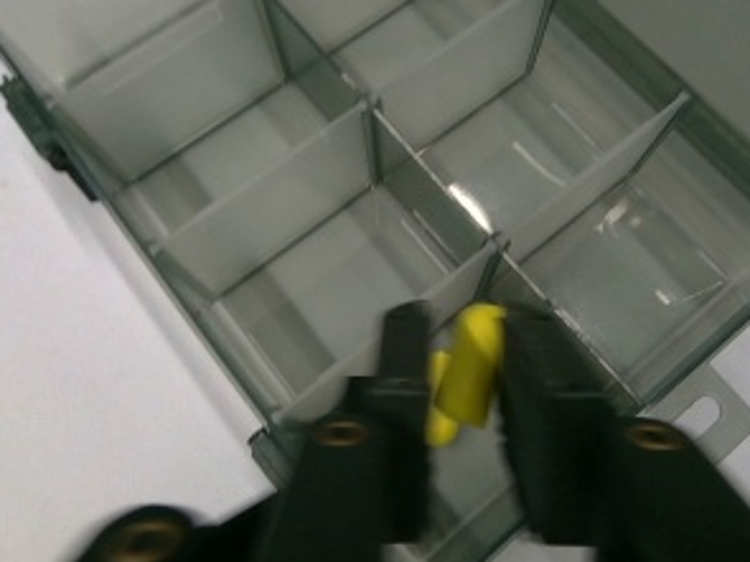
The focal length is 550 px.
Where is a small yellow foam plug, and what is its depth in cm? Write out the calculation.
Position in the image: (463, 400)
Edge pixels: (458, 421), (487, 302)
Size in the image = sqrt((487 - 458)^2 + (421 - 302)^2) = 122 px
Actual size: about 2.0 cm
Distance from the camera = focal length * actual size / size in the image = 550 * 2.0 / 122 = 9.0 cm
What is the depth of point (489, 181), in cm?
17.5
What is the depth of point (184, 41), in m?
0.145
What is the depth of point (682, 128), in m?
0.148
